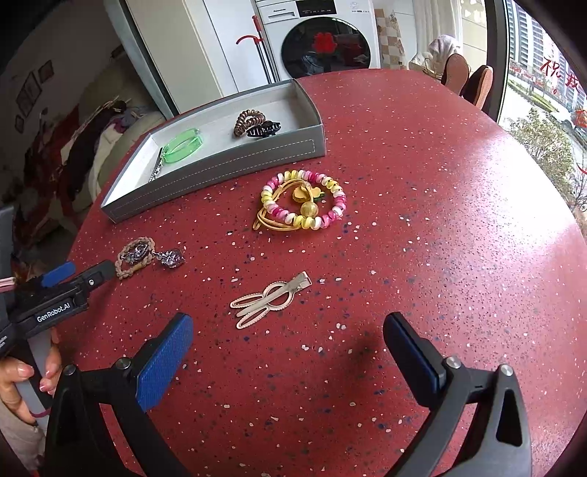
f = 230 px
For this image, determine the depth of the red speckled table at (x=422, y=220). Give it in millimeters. 147 millimeters
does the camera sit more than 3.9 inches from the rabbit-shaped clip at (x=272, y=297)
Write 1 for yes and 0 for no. 1
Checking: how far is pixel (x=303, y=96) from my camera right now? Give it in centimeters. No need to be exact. 26 centimeters
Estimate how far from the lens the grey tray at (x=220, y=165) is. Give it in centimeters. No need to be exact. 20 centimeters
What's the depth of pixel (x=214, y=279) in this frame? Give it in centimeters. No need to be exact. 16 centimeters
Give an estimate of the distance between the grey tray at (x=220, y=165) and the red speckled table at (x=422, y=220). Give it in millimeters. 187 millimeters
